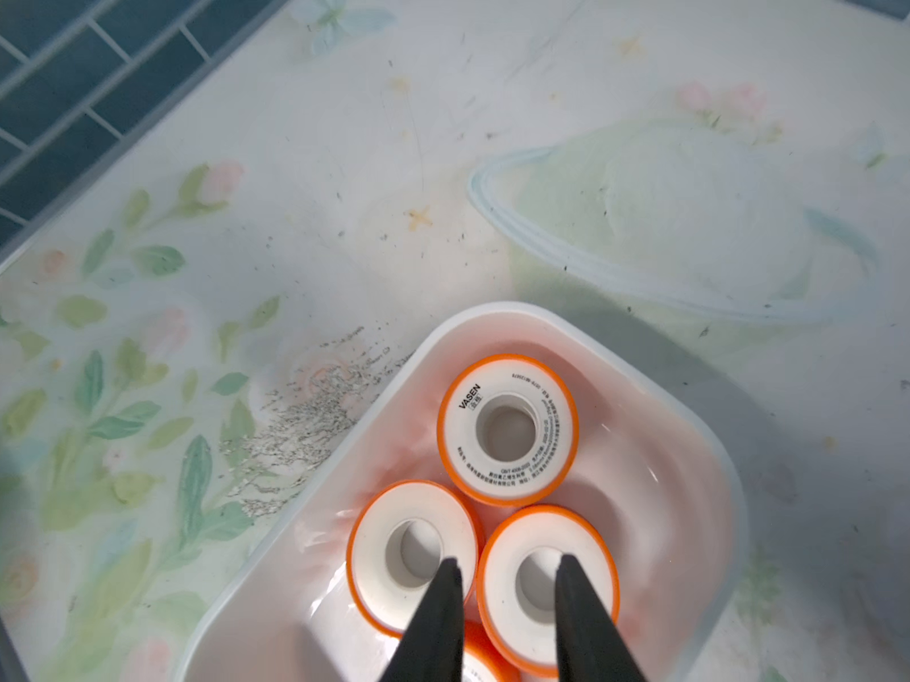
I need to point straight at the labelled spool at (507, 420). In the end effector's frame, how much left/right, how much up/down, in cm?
right: 0.3 / down: 4.3

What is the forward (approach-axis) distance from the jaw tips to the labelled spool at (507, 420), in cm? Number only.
11.9

